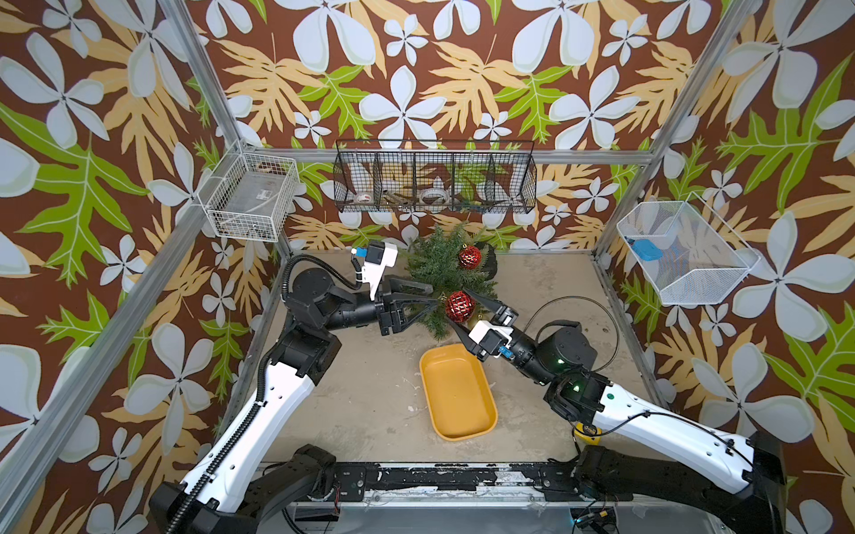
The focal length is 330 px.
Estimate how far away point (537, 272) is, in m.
1.174
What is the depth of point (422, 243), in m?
0.801
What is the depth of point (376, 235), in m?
1.212
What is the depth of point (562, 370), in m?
0.488
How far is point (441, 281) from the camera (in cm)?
79.5
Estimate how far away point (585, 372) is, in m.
0.470
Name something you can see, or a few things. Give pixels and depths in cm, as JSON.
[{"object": "red faceted ball ornament", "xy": [470, 257], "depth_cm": 72.5}, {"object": "yellow plastic tray", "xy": [448, 373], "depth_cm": 91.6}, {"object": "black tree pot", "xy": [490, 264], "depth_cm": 111.5}, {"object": "white tape roll", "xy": [431, 194], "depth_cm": 100.7}]
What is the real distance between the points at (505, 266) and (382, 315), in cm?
78.3
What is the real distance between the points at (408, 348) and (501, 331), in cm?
52.9
